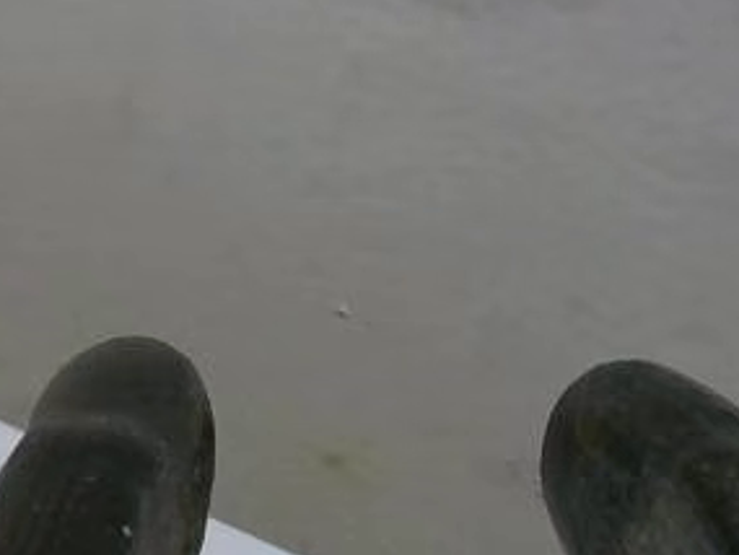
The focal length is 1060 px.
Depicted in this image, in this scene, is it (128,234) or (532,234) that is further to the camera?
(128,234)

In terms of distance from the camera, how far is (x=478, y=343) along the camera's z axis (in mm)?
335

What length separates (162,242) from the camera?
0.375 m

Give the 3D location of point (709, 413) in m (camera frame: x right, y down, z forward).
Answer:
(0.028, 0.011, 0.088)

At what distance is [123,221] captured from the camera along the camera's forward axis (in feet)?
1.246

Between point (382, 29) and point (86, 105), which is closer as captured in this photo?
point (382, 29)

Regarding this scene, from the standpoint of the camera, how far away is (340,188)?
1.105 feet

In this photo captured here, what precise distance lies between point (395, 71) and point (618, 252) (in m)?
0.083

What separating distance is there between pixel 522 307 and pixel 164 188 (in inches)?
5.17

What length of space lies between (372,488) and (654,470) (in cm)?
29.6

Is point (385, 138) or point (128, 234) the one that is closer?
point (385, 138)

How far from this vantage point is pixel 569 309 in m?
0.317

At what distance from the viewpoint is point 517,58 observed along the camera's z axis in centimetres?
29.8

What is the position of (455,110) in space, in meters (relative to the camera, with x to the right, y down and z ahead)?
(0.024, -0.048, 0.311)

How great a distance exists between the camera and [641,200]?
0.974 ft

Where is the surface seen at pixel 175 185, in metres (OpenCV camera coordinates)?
(-0.068, -0.032, 0.364)

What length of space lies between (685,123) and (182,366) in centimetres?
22.0

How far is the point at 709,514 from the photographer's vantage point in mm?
74

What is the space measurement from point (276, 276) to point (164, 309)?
0.052 meters

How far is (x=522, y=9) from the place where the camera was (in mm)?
294

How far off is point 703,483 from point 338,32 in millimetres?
260
